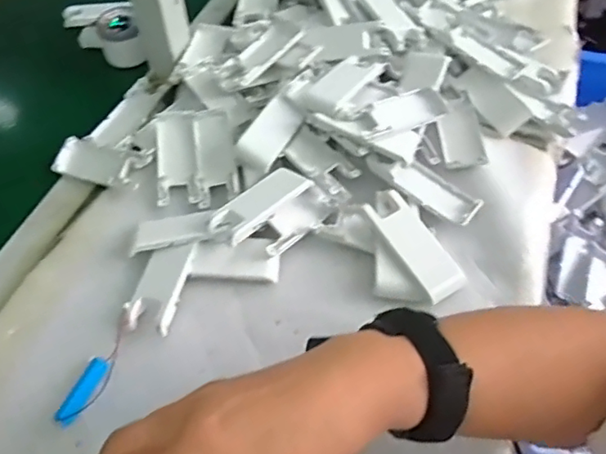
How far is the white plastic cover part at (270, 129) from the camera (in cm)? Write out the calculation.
Edges: (291, 103), (244, 166)
Real size ≈ 7.9 cm
Size in the image = sqrt((291 - 244)^2 + (166 - 103)^2) = 79 px
Focal length ≈ 540 px
Distance = focal length * real size / size in the image = 540 * 7.9 / 79 = 54.0 cm
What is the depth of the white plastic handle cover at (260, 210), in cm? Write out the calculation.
Edges: (214, 236), (300, 174)
Real size ≈ 9.7 cm
Size in the image = sqrt((300 - 214)^2 + (236 - 174)^2) = 106 px
Distance = focal length * real size / size in the image = 540 * 9.7 / 106 = 49.4 cm
